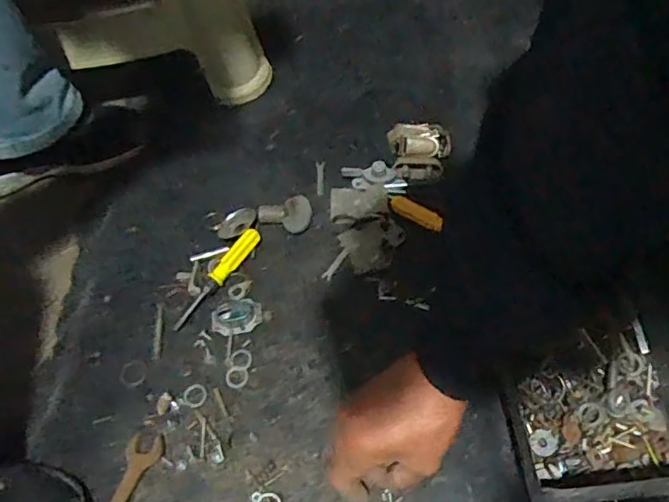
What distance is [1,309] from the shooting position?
1.895 feet

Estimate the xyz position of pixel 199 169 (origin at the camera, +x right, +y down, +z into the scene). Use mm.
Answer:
(-160, -96, 671)

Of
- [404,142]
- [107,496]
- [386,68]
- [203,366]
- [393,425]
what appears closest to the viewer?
[393,425]

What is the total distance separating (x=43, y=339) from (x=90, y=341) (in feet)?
0.158

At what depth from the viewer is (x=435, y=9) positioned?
2.677 ft

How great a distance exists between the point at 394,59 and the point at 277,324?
434 millimetres

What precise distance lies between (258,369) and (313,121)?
13.21 inches

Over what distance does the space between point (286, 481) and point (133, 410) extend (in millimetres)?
159

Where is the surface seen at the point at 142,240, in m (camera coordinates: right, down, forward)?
(-0.212, -0.012, 0.628)

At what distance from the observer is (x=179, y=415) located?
1.699 ft

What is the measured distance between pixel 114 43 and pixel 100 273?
0.261 metres

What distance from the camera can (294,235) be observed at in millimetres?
614

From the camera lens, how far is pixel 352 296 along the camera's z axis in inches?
22.62

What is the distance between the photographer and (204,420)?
0.515 meters

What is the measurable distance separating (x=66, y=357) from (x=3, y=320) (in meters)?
0.076

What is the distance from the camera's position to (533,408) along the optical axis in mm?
476

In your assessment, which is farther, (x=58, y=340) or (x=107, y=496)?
(x=58, y=340)

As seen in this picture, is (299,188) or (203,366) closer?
(203,366)

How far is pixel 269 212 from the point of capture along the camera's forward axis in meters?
0.625

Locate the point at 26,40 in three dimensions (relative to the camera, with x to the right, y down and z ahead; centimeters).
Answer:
(-30.1, -20.6, 56.1)

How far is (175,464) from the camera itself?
0.494 m

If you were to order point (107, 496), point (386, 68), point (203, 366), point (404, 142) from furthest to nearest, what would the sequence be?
1. point (386, 68)
2. point (404, 142)
3. point (203, 366)
4. point (107, 496)

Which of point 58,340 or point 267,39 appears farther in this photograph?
point 267,39
